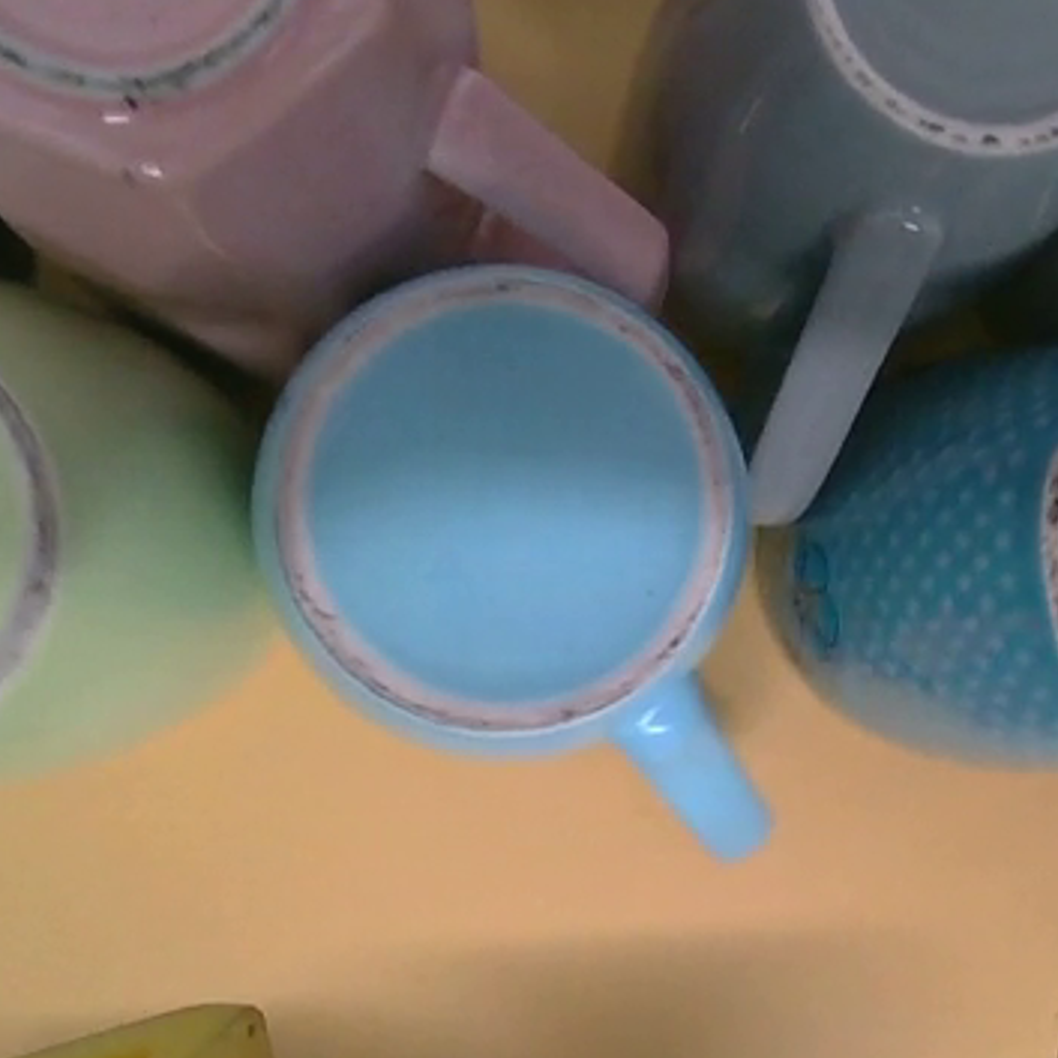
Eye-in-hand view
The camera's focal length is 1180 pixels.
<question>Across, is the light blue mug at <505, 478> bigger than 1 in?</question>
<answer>yes</answer>
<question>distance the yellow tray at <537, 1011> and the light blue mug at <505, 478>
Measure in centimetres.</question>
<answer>Around 15.0 cm.</answer>
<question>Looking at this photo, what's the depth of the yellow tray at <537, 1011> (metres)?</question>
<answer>0.257 m from the camera.</answer>
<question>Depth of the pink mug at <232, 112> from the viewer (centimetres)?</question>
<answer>I'd estimate 13.4 cm.</answer>
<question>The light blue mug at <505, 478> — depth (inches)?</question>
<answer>Estimated at 5.8 in.</answer>
